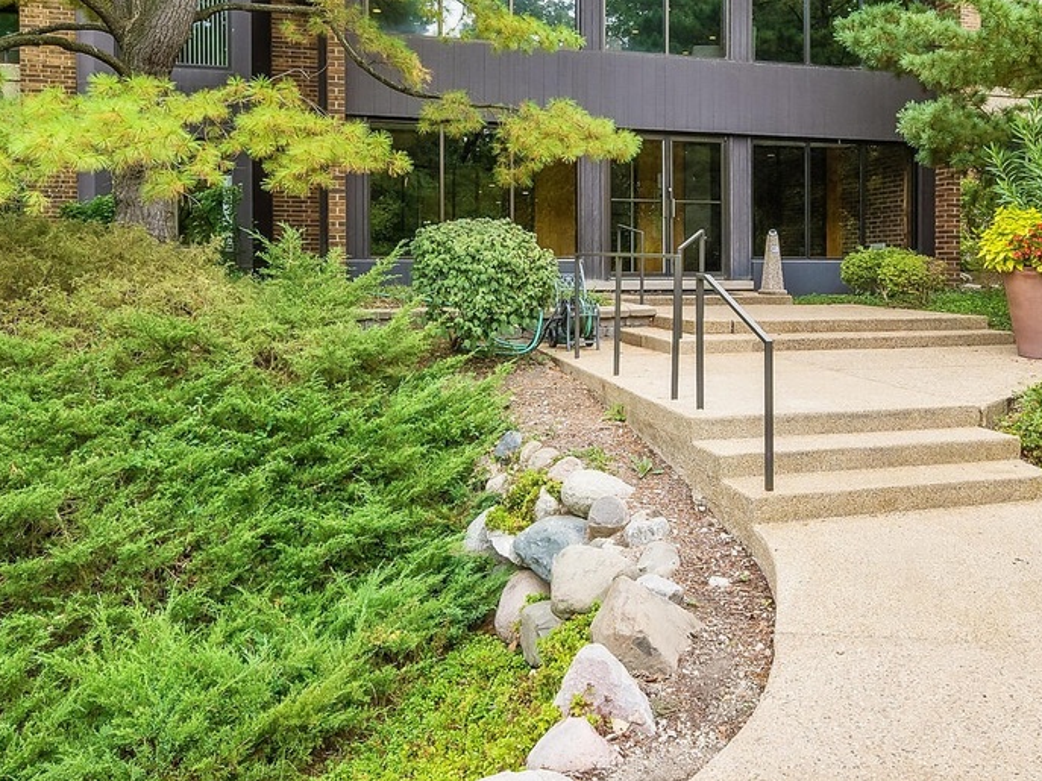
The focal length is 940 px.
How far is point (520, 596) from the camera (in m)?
4.340
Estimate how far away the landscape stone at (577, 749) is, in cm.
288.1
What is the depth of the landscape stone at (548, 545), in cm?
447.1
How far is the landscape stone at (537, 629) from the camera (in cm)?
394.3
